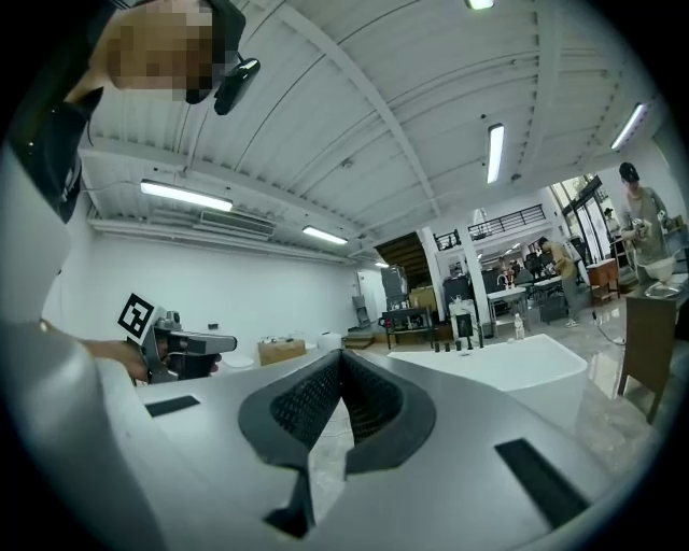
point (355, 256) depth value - 539 cm.
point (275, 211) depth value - 271 cm.
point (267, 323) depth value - 322 cm.
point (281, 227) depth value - 328 cm.
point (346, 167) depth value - 196 cm.
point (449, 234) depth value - 814 cm.
